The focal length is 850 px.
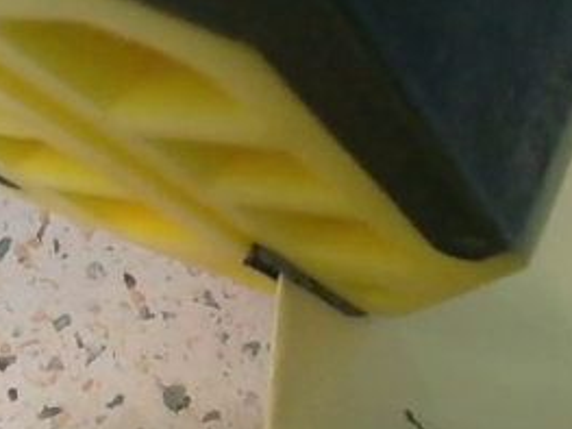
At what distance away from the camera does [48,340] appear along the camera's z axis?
0.115 m

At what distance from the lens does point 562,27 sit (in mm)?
49

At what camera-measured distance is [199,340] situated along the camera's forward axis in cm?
11.9

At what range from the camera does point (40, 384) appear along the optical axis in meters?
0.113

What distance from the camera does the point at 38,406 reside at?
112 mm

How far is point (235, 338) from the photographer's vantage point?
120mm

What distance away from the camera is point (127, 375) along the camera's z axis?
116 millimetres

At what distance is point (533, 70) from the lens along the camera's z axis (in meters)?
0.046

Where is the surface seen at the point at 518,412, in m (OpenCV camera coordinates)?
(0.031, 0.026, 0.111)

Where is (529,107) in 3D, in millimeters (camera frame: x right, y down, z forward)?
(14, -6, 46)

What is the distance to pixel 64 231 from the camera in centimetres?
12.0
